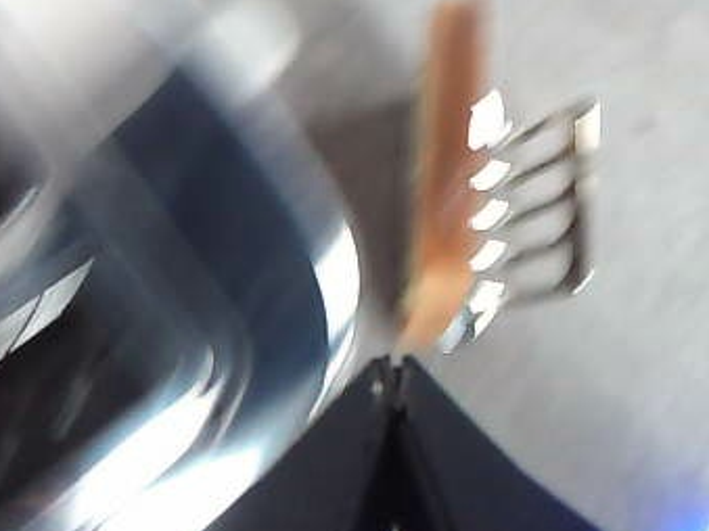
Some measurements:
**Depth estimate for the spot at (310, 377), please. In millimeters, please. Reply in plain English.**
The camera is separated from the spot at (310, 377) by 238 mm.

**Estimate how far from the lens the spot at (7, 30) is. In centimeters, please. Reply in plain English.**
In this image, the depth of the spot at (7, 30) is roughly 23.1 cm.

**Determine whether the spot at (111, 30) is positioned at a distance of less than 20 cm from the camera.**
no

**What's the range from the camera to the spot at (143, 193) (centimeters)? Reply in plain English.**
Seen from the camera, the spot at (143, 193) lies at a depth of 24.3 cm.

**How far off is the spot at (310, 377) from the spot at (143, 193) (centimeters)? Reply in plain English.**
The spot at (310, 377) lies at a distance from the spot at (143, 193) of about 6.3 cm.

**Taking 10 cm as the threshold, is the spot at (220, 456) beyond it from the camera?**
yes

